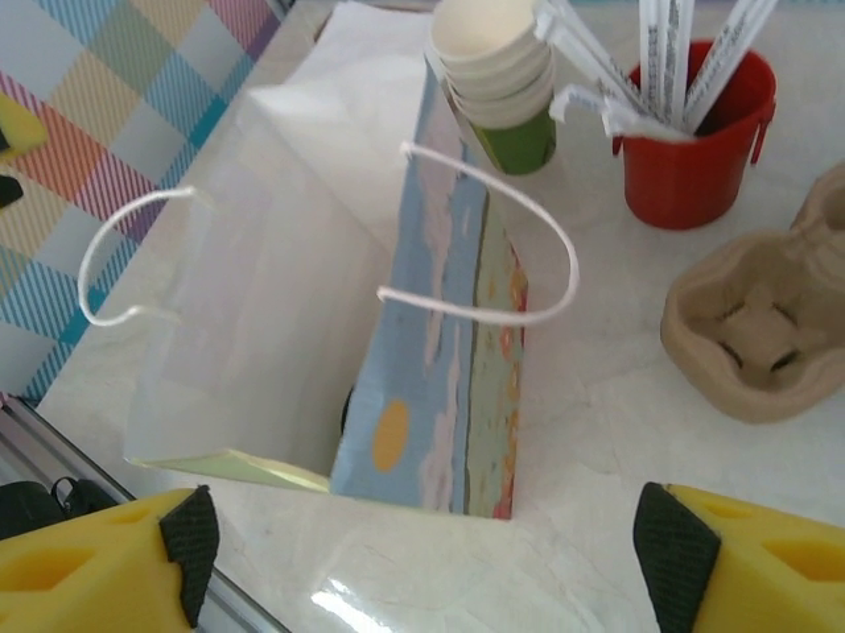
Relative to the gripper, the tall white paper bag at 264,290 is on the left.
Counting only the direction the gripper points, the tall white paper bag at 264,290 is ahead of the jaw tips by 0.226 meters.
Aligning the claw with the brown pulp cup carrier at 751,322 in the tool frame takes 0.229 meters right and 0.087 meters down.
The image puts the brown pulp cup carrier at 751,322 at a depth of 0.355 meters.
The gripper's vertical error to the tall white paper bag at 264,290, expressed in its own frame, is 0.054 meters down.
